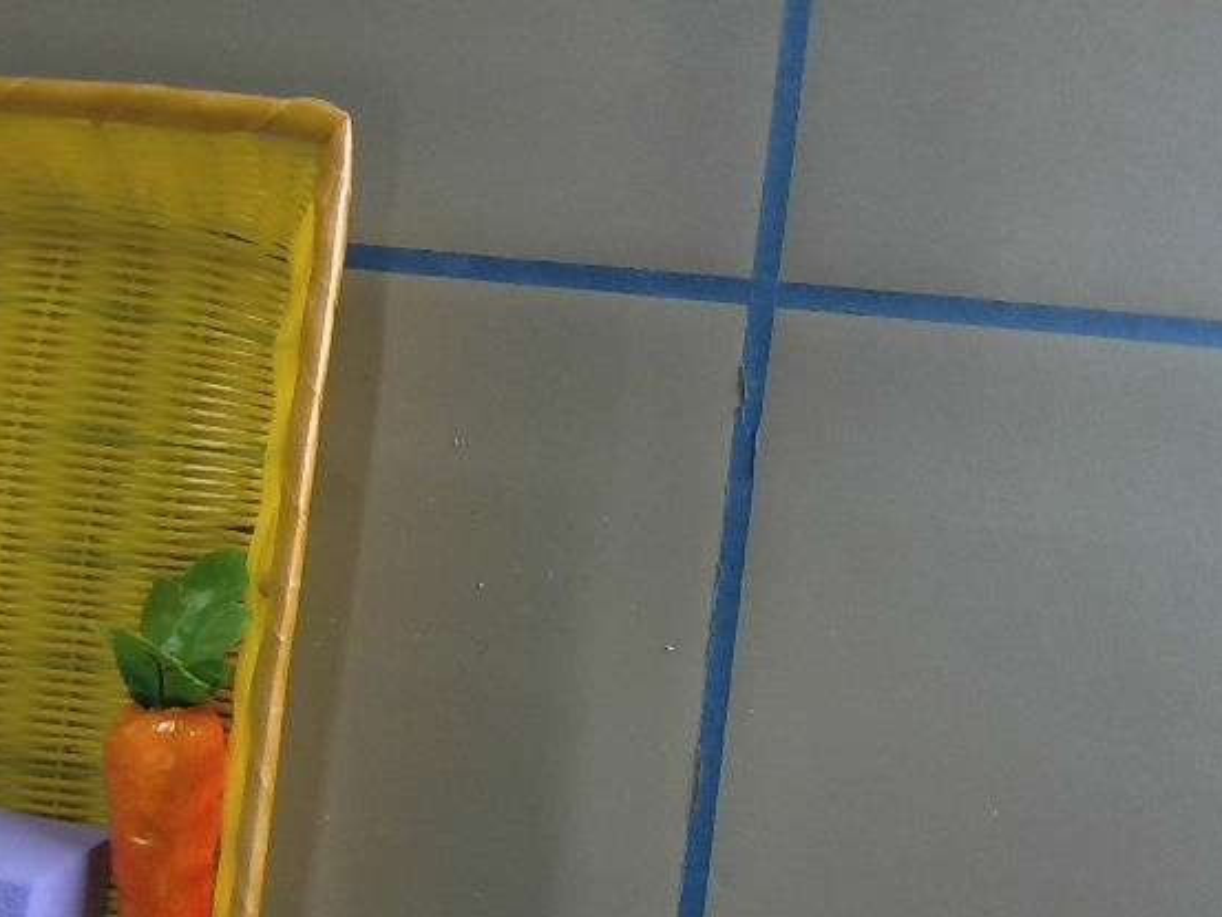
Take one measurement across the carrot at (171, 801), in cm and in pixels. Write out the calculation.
Actual span ≈ 4.0 cm
Edge pixels: (106, 793), (220, 808)
Span in pixels = √((220 − 106)² + (808 − 793)²) = 115 px
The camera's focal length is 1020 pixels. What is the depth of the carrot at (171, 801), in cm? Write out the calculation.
Depth = focal length × actual span / span in pixels = 1020 × 4.0 / 115 = 35.5 cm
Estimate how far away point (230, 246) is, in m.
0.399
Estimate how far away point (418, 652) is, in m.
0.403
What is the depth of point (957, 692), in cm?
38.8
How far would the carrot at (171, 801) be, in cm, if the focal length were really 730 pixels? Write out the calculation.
Depth = focal length × actual span / span in pixels = 730 × 4.0 / 115 = 25.4 cm
